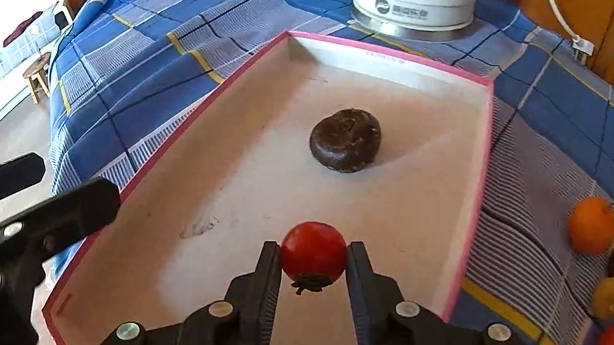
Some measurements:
Suppose the dark brown fruit near (344,140) were placed in the small red tomato near (314,249)'s spot. Would it appear larger in the camera image than it does now?
=> yes
A list sorted from nearest to farthest from the camera puts the small red tomato near (314,249) before the dark brown fruit near (344,140). Is that order correct or wrong?
=> correct
